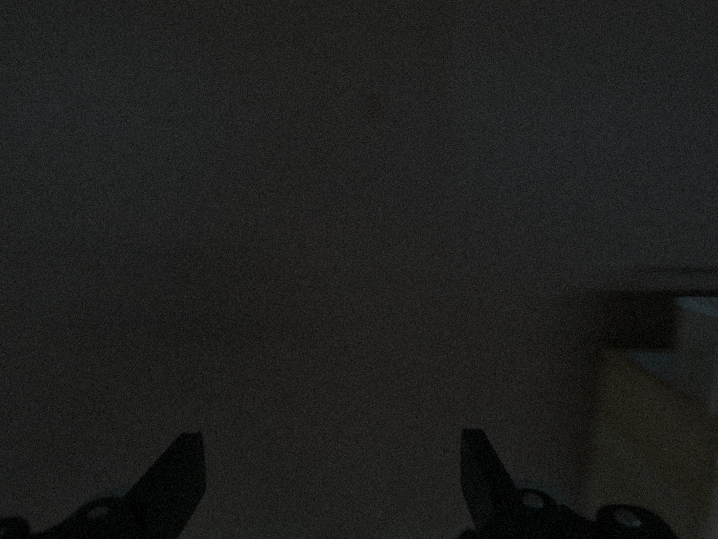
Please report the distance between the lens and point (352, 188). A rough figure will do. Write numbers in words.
Fifty-five centimetres.
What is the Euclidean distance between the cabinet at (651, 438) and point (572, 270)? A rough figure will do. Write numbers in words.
Twenty-two centimetres.
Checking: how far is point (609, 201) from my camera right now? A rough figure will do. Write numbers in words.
Fifty-five centimetres.
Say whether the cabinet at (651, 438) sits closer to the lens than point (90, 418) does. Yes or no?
Yes.
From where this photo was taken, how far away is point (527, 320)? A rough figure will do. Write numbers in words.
Fifty-nine centimetres.
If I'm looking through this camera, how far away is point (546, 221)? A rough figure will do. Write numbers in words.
Fifty-six centimetres.
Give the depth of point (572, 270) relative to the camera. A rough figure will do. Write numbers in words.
Fifty-seven centimetres.
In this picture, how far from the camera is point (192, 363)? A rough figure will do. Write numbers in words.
Sixty centimetres.
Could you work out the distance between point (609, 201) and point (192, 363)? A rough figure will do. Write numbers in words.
Fifty-nine centimetres.
